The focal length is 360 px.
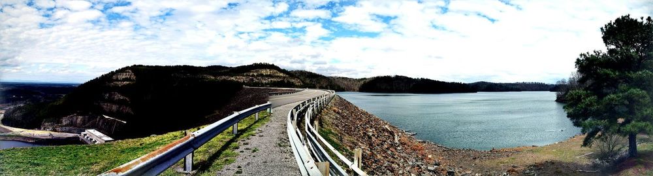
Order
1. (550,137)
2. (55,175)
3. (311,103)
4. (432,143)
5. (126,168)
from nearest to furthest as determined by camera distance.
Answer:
1. (126,168)
2. (55,175)
3. (311,103)
4. (432,143)
5. (550,137)

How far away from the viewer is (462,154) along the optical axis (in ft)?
96.0

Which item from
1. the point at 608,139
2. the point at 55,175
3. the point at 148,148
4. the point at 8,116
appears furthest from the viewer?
the point at 8,116

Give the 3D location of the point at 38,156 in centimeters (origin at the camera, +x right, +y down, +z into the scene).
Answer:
(-706, 167, 887)

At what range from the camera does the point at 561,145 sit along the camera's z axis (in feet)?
102

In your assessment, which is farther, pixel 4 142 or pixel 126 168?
pixel 4 142

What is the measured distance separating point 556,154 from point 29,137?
61576mm

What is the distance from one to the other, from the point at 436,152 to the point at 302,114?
51.1 ft

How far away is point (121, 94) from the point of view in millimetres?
75250

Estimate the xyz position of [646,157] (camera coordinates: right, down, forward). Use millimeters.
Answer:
(19569, 4229, 22062)

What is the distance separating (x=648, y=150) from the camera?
23.5 m

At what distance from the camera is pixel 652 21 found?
2217 centimetres

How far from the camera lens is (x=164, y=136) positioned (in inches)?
496

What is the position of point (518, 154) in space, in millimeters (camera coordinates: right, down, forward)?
(15044, 5211, 28250)

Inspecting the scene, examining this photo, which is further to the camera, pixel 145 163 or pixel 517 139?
pixel 517 139

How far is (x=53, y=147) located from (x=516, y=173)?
77.5ft

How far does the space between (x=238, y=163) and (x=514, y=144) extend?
1391 inches

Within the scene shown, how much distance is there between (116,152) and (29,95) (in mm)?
31219

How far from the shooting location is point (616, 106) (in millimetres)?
21938

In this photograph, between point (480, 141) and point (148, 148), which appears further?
point (480, 141)

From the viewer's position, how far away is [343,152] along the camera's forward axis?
15.6 m

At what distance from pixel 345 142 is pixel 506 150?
60.0 ft

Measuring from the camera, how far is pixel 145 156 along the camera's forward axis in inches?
183
